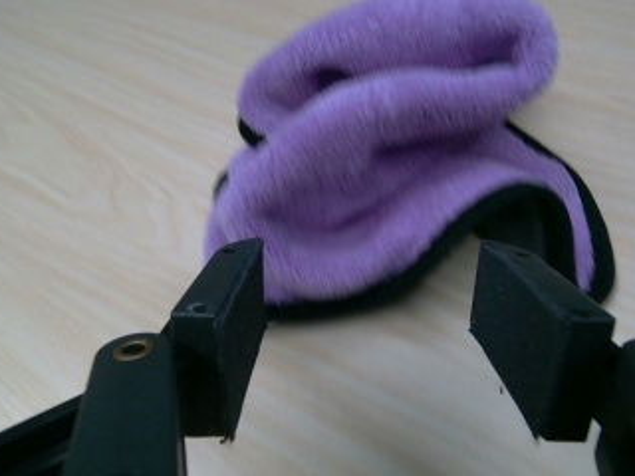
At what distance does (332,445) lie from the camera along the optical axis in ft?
0.46

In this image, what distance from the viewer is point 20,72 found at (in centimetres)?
30.6

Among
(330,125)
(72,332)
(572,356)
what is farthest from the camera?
(72,332)

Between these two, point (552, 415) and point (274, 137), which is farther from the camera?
point (274, 137)

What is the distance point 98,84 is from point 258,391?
24.1 centimetres

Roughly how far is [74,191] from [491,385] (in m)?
0.21

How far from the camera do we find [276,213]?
164 mm

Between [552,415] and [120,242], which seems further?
[120,242]

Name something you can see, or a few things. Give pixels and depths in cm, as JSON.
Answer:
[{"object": "cloth", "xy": [383, 199], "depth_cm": 16.6}]

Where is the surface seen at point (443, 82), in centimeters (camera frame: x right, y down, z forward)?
(4.5, -5.6, 15.3)

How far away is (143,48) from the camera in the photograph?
311 mm

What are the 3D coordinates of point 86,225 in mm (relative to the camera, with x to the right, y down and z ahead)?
(-111, -6, 209)

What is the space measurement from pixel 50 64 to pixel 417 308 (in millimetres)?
309

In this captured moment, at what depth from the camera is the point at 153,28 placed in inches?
12.93

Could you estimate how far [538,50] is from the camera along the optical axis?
157mm

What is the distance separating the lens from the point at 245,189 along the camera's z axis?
0.16 m

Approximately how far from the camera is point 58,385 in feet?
0.53

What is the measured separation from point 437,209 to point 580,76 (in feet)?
0.53
